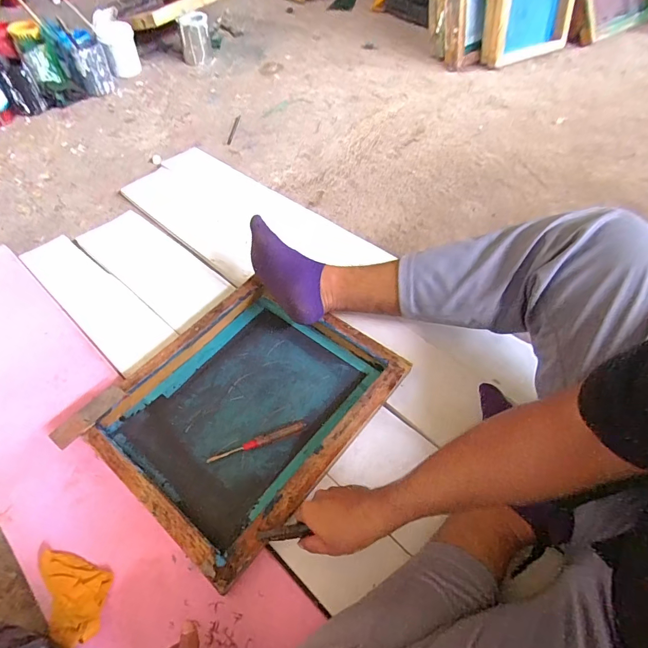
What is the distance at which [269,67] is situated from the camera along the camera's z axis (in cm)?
138.3

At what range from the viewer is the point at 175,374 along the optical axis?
2.212ft

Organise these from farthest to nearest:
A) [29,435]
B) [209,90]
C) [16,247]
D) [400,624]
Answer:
[209,90] → [16,247] → [29,435] → [400,624]

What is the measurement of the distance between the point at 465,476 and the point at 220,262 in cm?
64.2

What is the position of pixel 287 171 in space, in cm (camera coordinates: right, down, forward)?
(-10.6, -39.5, 106.6)

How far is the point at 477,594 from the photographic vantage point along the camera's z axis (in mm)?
449

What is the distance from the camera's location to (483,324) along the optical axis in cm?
65.8

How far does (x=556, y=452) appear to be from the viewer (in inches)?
15.21

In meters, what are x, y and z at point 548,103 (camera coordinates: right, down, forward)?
(0.585, -0.580, 1.194)

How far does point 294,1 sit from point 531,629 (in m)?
2.070

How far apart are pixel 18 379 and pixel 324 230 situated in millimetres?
707

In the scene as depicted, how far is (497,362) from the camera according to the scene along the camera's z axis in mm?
723

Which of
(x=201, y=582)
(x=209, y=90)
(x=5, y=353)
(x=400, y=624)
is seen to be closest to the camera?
(x=400, y=624)

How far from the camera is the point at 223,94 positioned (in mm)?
1275

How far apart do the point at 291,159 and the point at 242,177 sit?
0.155 metres

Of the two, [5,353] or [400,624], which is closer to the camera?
[400,624]

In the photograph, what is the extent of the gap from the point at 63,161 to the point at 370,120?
0.867 metres

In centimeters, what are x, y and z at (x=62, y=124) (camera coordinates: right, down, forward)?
(-79.6, -60.0, 115.2)

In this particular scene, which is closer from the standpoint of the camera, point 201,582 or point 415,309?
point 201,582

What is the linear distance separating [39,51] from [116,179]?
21.97 inches

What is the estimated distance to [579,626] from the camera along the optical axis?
1.319 feet

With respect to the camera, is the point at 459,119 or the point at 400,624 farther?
the point at 459,119

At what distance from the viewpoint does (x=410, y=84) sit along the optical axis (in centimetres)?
127.4
